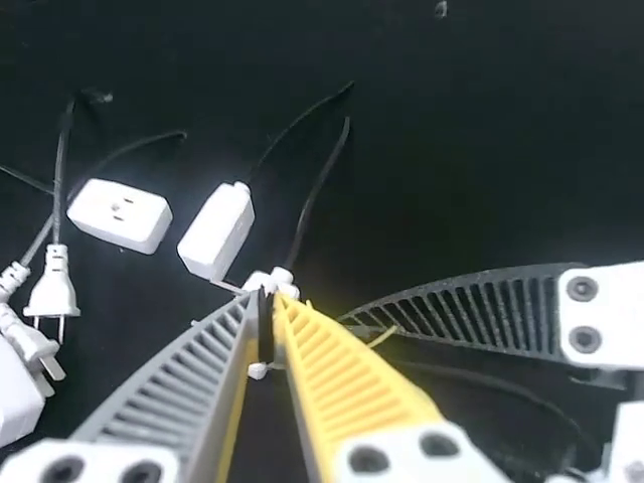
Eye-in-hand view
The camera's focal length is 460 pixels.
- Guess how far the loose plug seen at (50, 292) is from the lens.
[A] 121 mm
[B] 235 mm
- B
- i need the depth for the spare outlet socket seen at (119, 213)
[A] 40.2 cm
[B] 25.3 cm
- B
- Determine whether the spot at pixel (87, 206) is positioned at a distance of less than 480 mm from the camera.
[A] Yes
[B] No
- A
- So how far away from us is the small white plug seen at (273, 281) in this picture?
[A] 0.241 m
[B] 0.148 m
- A
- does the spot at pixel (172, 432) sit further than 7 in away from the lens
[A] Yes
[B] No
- B
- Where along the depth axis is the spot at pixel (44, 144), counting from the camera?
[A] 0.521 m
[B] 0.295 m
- B
